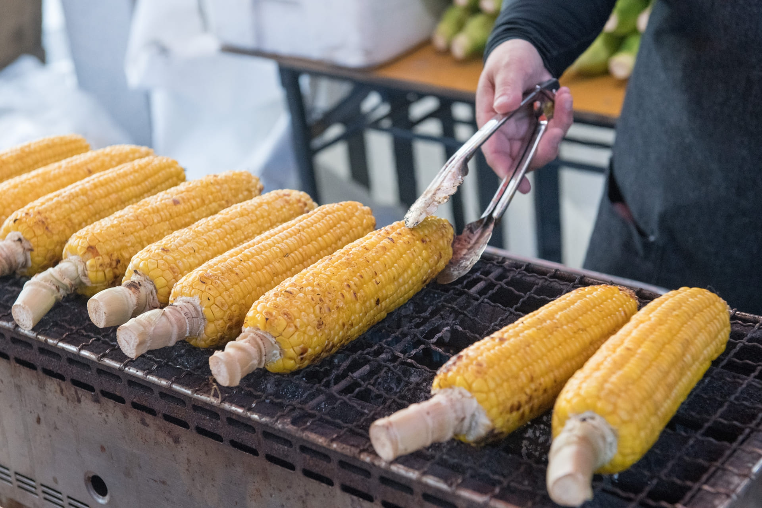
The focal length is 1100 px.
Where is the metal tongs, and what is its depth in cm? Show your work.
Location: (504, 193)
Edge pixels: (437, 280), (549, 79)
Apparent size = sqrt((549 - 437)^2 + (280 - 79)^2) = 230 px
Actual size ≈ 19.7 cm
Depth = focal length * actual size / apparent size = 1100 * 19.7 / 230 = 94.2 cm
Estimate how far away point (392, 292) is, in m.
0.877
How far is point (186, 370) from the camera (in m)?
0.834
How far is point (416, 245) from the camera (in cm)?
89.7
